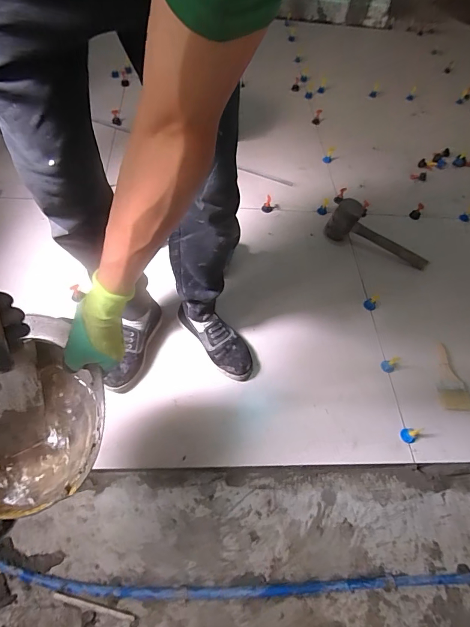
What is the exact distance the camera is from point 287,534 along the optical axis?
2.373 feet

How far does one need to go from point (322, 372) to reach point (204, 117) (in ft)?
2.31

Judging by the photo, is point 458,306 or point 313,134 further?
point 313,134

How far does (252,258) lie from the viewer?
40.93 inches

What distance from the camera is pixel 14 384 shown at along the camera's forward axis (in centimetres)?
48.7

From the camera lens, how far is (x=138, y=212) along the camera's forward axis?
359 millimetres

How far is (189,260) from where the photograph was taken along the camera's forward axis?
0.69 m

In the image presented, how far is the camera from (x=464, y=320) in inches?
40.15

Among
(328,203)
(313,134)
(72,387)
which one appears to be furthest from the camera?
(313,134)

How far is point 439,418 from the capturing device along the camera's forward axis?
2.768 ft

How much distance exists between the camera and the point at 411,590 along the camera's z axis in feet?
2.26

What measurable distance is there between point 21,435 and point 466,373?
0.97 metres

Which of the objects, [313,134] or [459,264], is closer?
[459,264]

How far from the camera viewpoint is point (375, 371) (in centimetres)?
90.8

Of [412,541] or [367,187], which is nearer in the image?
[412,541]

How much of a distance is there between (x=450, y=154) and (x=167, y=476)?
57.01 inches

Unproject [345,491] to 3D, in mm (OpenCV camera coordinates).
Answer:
(235, 380, 779)

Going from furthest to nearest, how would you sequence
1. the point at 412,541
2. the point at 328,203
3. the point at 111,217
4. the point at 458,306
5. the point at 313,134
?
the point at 313,134 > the point at 328,203 > the point at 458,306 > the point at 412,541 > the point at 111,217

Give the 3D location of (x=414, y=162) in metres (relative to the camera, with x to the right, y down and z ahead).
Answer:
(0.651, -0.548, 1.344)

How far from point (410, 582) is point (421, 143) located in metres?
1.40

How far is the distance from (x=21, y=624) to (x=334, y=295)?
0.95 metres

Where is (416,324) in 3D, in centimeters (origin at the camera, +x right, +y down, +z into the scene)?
(49.5, 3.0, 100.4)

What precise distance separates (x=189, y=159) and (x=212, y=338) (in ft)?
1.82
